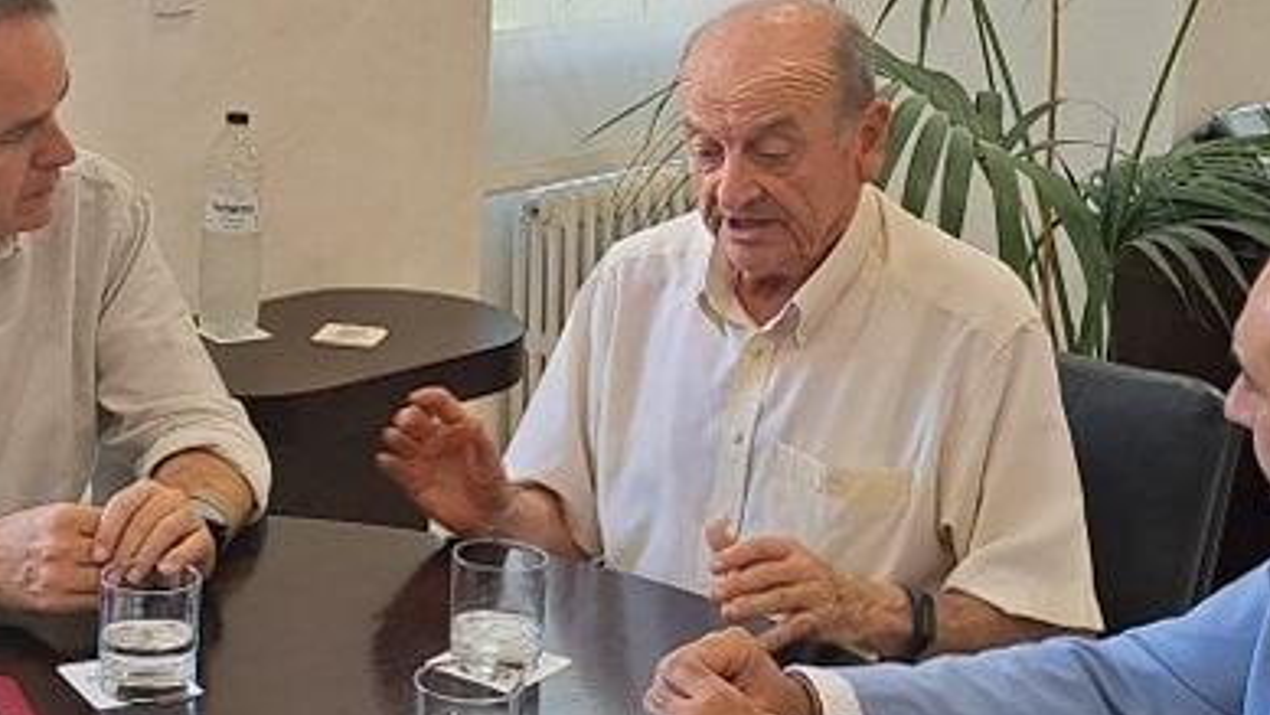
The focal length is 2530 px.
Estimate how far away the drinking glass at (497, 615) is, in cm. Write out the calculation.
Edge pixels: (502, 540), (498, 691)
Actual size ≈ 12.0 cm
Size in the image = √((502 − 498)² + (691 − 540)²) = 151 px
Distance = focal length × actual size ÷ size in the image = 2530 × 12.0 ÷ 151 = 201.1 cm
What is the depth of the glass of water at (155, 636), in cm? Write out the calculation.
Edge pixels: (149, 575), (148, 704)
Actual size ≈ 9.8 cm
Size in the image = √((149 − 148)² + (704 − 575)²) = 129 px
Distance = focal length × actual size ÷ size in the image = 2530 × 9.8 ÷ 129 = 192.2 cm
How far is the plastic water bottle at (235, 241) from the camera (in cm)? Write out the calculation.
Edge pixels: (226, 110), (232, 343)
Actual size ≈ 32.7 cm
Size in the image = √((232 − 226)² + (343 − 110)²) = 233 px
Distance = focal length × actual size ÷ size in the image = 2530 × 32.7 ÷ 233 = 355.1 cm
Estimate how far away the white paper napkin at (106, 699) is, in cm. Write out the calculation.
Edge pixels: (56, 667), (205, 695)
Actual size ≈ 11.5 cm
Size in the image = √((205 − 56)² + (695 − 667)²) = 152 px
Distance = focal length × actual size ÷ size in the image = 2530 × 11.5 ÷ 152 = 191.4 cm
